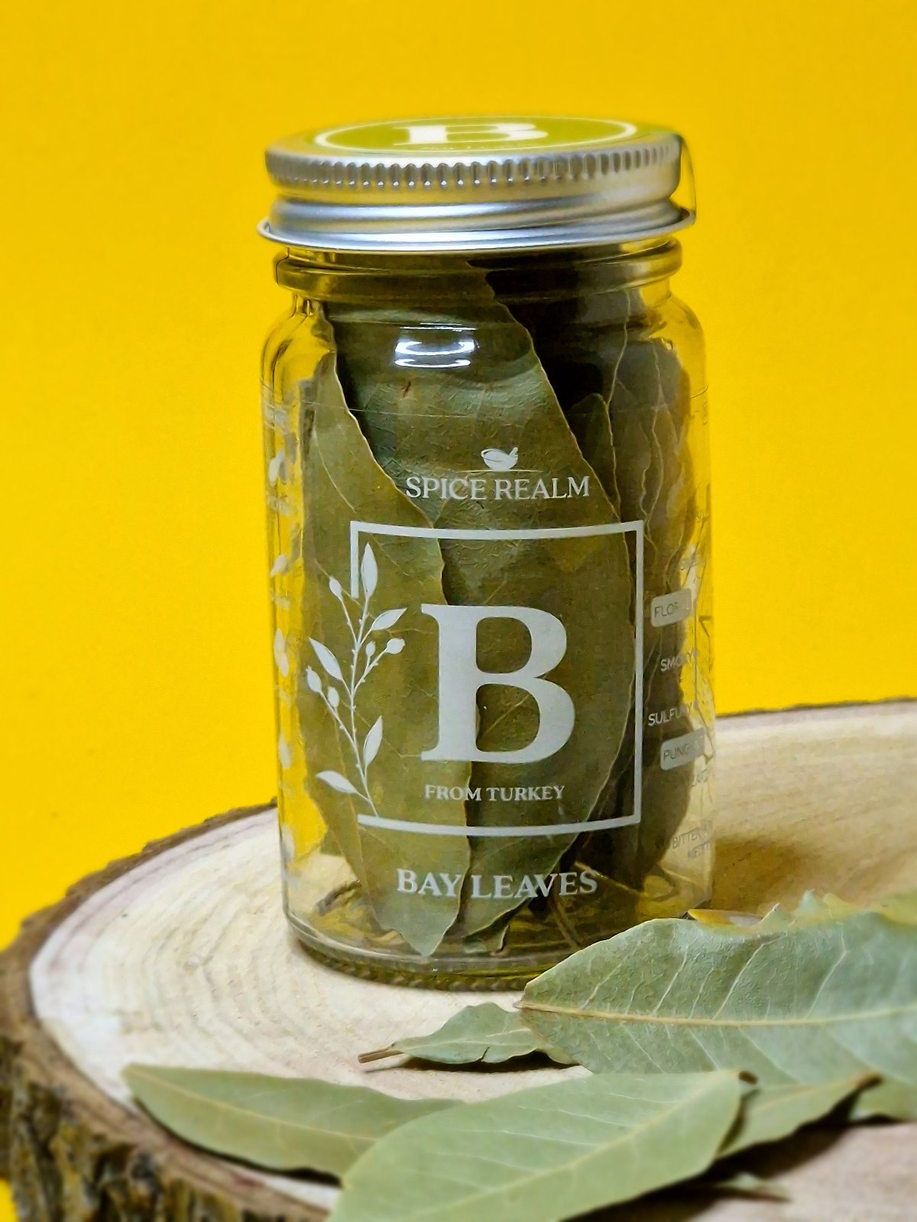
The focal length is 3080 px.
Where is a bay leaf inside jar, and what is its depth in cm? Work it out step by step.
Pixel: (572, 576)
Opposite edges: (445, 311), (568, 845)
Size in pixels = sqrt((568 - 445)**2 + (845 - 311)**2) = 548 px
True size ~ 6.5 cm
Distance from the camera = focal length * true size / size in pixels = 3080 * 6.5 / 548 = 36.5 cm
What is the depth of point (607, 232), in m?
0.364
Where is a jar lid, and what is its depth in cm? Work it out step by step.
Pixel: (480, 185)
Opposite edges: (278, 192), (692, 181)
Size in pixels = sqrt((692 - 278)**2 + (192 - 181)**2) = 414 px
True size ~ 4.9 cm
Distance from the camera = focal length * true size / size in pixels = 3080 * 4.9 / 414 = 36.5 cm
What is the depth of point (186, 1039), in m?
0.366
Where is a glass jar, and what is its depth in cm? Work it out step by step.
Pixel: (489, 547)
Opposite edges: (483, 125), (489, 987)
Size in pixels = sqrt((489 - 483)**2 + (987 - 125)**2) = 862 px
True size ~ 10.4 cm
Distance from the camera = focal length * true size / size in pixels = 3080 * 10.4 / 862 = 37.2 cm
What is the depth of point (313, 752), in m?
0.387
